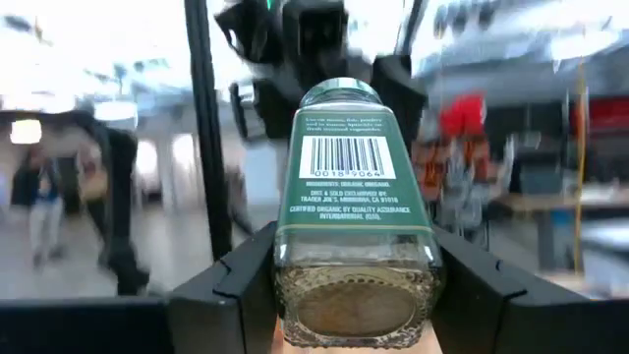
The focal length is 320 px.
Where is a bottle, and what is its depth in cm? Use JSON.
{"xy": [359, 265], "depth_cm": 7.9}
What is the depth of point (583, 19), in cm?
378.0
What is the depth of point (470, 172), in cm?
206.1
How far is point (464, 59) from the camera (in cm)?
413.5
